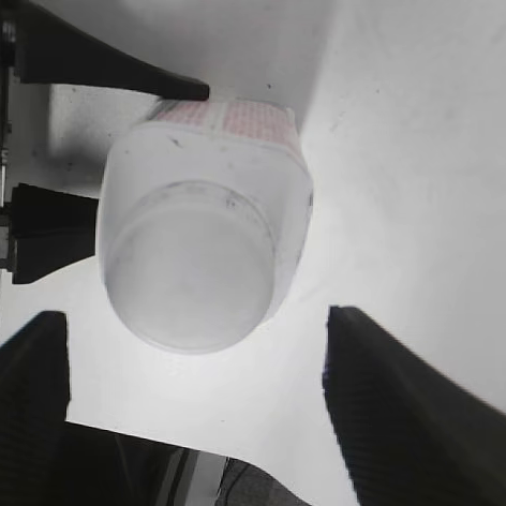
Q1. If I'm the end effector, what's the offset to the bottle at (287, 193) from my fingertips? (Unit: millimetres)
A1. That's 23 millimeters right, 28 millimeters up and 26 millimeters forward.

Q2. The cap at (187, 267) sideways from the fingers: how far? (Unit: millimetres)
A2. 2 millimeters left, roughly.

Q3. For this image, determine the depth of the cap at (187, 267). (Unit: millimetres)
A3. It's 116 millimeters away.

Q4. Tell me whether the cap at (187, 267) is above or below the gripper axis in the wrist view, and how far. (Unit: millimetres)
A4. Looks like 19 millimeters up.

